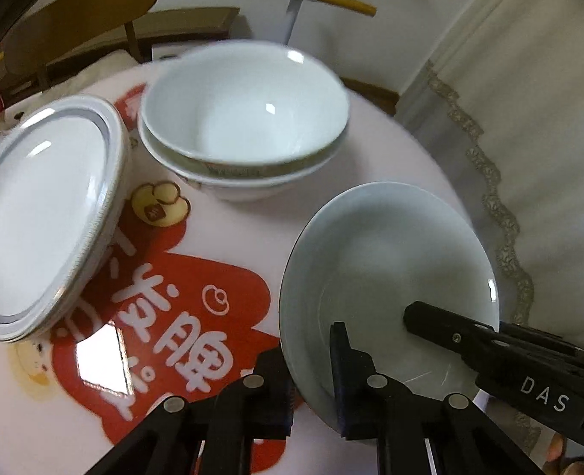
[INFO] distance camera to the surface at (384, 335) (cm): 14.3
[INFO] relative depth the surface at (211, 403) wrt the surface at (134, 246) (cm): -9.7
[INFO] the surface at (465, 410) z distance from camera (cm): 5.7
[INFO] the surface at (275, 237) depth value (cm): 19.9
